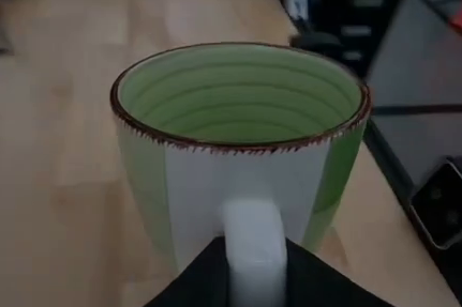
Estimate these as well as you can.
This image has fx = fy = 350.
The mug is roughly 0.075 meters across.
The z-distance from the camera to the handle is 0.095 meters.
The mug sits 0.159 meters from the camera.
